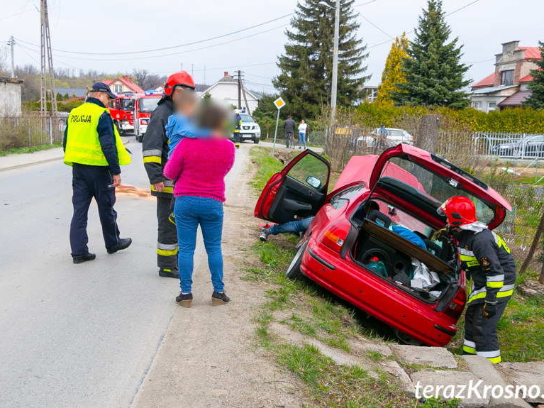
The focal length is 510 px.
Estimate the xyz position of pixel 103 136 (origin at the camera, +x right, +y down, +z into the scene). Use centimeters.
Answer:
(-186, -74, 556)

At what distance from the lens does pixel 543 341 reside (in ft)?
17.3

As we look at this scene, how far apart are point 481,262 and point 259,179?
32.4 feet

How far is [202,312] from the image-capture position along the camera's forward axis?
4477 millimetres

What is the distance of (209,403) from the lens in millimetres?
3043

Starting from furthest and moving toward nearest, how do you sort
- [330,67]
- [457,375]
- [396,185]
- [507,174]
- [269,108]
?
1. [269,108]
2. [330,67]
3. [507,174]
4. [396,185]
5. [457,375]

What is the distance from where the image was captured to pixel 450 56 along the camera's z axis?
122ft

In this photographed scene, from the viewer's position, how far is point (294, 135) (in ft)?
128

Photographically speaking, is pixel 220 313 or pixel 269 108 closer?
pixel 220 313

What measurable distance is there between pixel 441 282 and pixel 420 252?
0.51 meters

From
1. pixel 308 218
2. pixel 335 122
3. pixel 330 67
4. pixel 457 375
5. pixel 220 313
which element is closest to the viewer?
pixel 457 375

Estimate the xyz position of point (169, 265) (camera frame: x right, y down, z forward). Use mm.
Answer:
(-1108, 664, 5447)

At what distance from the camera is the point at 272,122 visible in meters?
43.9

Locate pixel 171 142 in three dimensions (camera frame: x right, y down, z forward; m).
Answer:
(-0.90, -0.55, 4.55)

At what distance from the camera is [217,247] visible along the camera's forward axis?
4501 millimetres

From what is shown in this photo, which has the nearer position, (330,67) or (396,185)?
(396,185)

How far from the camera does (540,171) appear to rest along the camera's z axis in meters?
20.5

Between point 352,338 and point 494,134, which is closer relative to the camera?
point 352,338

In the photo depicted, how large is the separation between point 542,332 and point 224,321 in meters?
3.51

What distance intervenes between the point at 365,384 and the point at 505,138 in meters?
25.3

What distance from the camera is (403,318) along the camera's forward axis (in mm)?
4824

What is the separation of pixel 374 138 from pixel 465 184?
38.2 feet

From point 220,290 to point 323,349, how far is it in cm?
118
